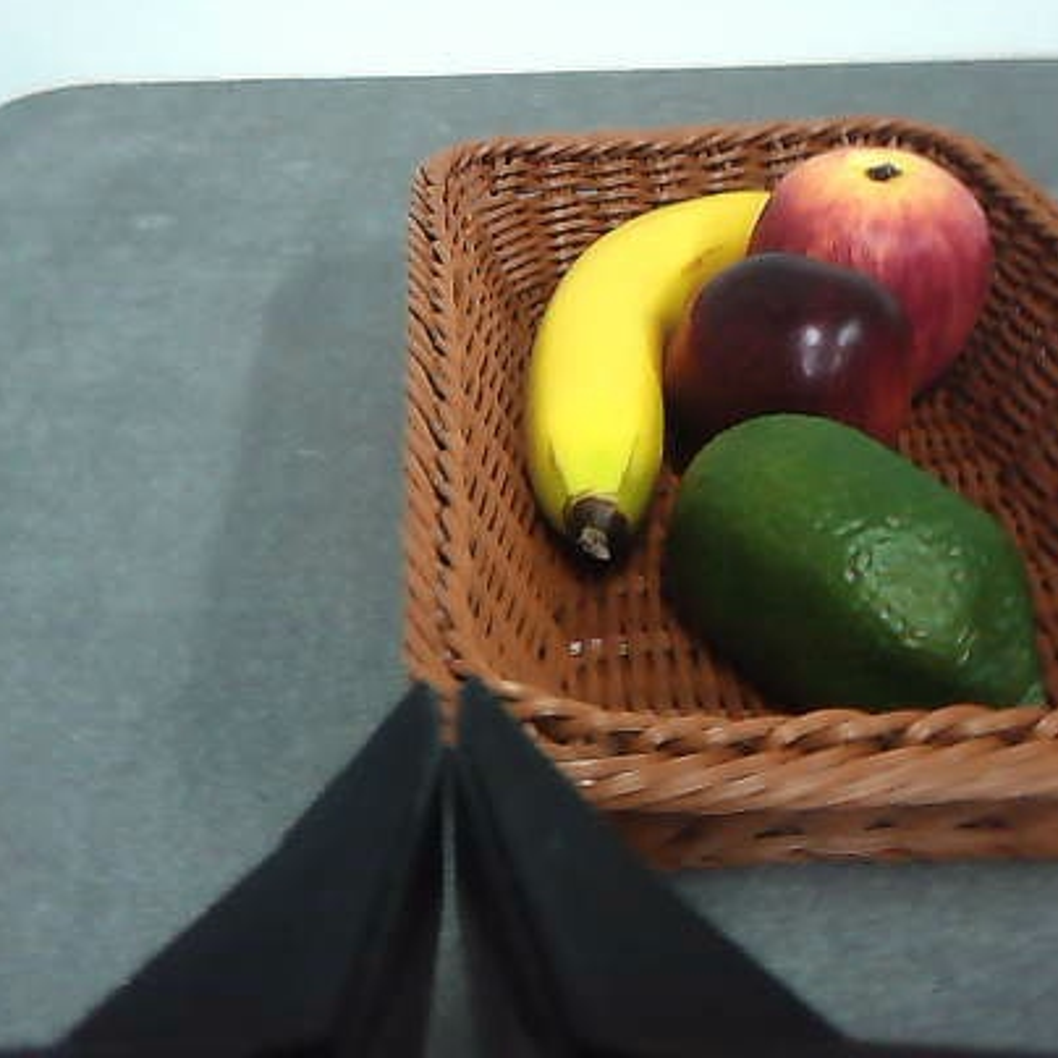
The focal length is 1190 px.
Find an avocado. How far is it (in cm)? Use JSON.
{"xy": [828, 566], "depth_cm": 23.6}
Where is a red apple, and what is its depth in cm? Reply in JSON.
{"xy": [886, 213], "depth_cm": 33.2}
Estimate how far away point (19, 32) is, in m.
0.693
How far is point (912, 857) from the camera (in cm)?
24.0
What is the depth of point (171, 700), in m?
0.286
